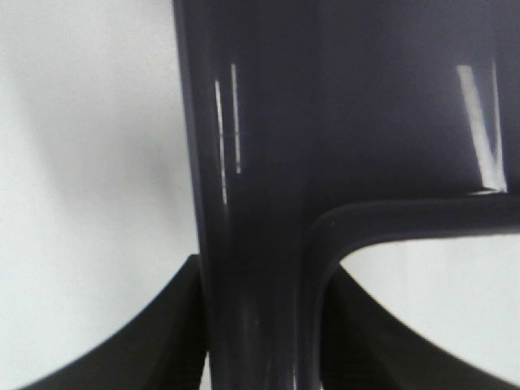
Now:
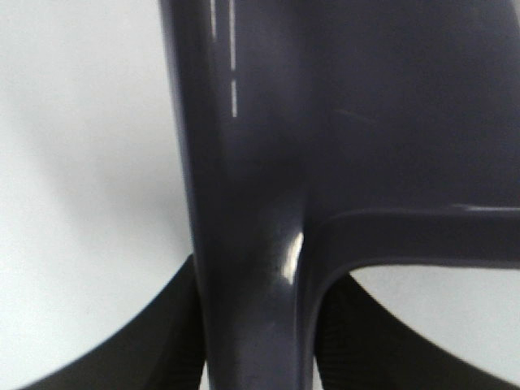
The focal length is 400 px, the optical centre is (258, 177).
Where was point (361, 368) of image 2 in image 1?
on the gripper
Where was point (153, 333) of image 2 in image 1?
on the gripper
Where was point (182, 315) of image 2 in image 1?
on the gripper
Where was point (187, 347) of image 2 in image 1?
on the gripper
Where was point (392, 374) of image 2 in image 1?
on the gripper
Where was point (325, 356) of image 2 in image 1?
on the gripper
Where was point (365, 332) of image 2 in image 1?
on the gripper
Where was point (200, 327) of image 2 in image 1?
on the gripper
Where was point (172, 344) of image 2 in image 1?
on the gripper
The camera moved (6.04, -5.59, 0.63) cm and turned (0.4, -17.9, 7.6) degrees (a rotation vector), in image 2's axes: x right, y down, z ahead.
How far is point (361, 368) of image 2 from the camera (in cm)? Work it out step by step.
Match in image 1: it moves with the camera, so can't triangulate
Estimated depth ≈ 7.2 cm
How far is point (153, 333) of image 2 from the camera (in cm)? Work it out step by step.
Match in image 1: it moves with the camera, so can't triangulate
Estimated depth ≈ 7.7 cm
